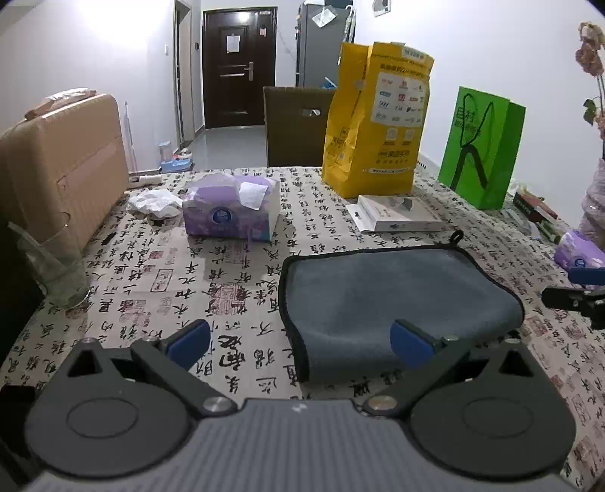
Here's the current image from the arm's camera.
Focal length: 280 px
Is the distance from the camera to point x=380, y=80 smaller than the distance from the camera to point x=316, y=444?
no
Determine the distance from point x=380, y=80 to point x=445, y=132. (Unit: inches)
42.8in
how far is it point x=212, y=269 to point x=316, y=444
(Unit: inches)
13.0in
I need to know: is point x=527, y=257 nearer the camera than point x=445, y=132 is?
yes
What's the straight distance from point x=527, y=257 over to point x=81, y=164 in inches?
31.1in
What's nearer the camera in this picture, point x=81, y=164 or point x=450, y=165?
point x=81, y=164
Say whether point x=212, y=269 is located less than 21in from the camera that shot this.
yes
